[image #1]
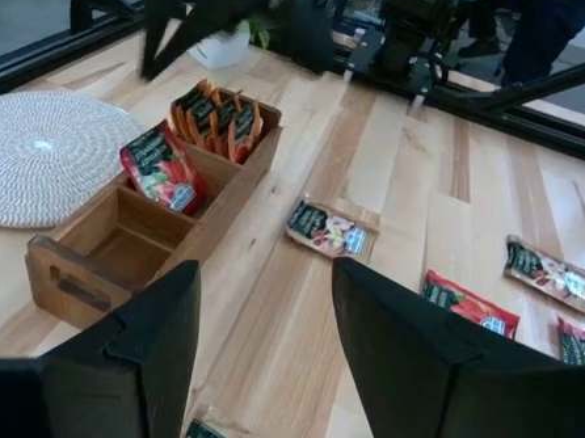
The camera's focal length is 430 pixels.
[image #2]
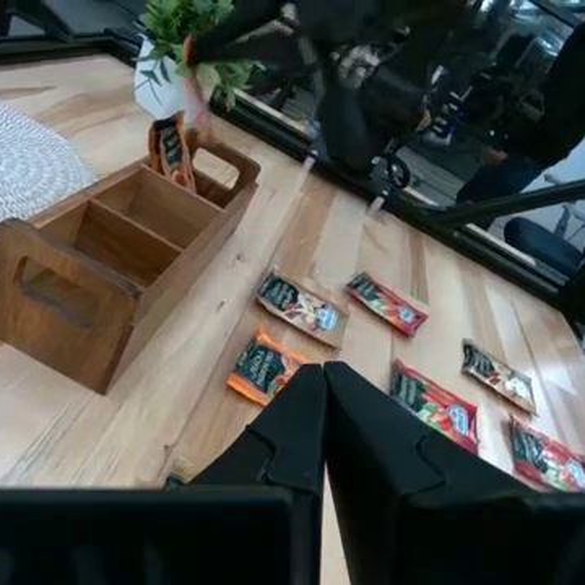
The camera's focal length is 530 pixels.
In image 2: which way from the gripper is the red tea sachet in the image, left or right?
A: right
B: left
A
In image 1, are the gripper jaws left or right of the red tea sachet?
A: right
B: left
B
